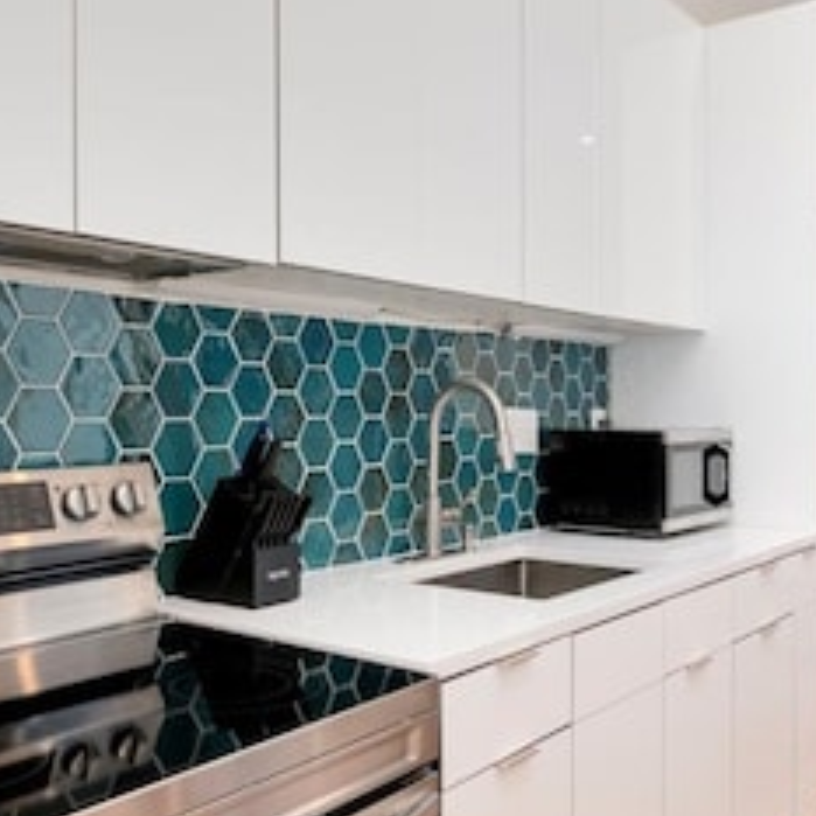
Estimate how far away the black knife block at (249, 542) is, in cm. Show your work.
Opposite edges: (175, 566), (302, 566)
Physical size ≈ 21.6 cm
Size in pixels = 302 - 175 = 127 px
Focal length ≈ 1020 px
Distance from the camera = focal length · physical size / size in pixels = 1020 · 21.6 / 127 = 173.5 cm
